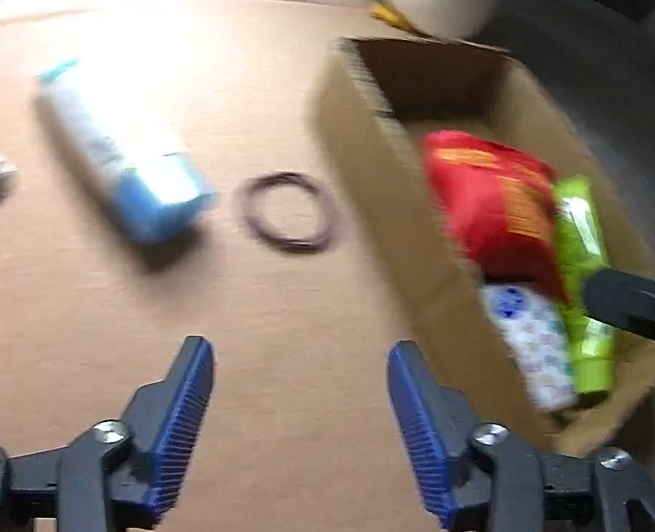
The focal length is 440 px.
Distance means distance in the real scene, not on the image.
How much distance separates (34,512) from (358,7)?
1.480 ft

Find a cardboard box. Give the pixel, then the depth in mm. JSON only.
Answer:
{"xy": [356, 145], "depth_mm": 238}

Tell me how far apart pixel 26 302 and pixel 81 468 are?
5.90 inches

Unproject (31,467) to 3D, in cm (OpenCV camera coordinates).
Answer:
(-5.7, 4.1, 6.6)

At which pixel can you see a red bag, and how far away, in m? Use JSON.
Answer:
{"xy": [499, 195], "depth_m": 0.221}

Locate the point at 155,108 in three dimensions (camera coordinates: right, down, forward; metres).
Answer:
(-0.106, -0.097, 0.246)

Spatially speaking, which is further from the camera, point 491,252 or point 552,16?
point 552,16

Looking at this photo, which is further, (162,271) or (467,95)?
(467,95)

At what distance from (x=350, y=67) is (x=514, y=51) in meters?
0.365

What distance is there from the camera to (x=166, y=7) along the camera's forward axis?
11.60 inches

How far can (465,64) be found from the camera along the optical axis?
0.301 m

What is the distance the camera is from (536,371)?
0.687 ft

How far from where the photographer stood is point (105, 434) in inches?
2.85

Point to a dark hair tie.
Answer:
[288, 213]

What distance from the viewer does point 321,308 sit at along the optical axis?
0.226m

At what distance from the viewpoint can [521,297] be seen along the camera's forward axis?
224mm

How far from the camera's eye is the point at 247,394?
0.640 feet

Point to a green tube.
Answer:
[584,274]

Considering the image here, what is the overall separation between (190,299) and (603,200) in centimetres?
28.2

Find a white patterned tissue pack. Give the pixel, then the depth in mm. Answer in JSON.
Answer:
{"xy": [534, 345], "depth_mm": 216}

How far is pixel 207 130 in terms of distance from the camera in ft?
0.827

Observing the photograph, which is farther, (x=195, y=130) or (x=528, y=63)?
(x=528, y=63)
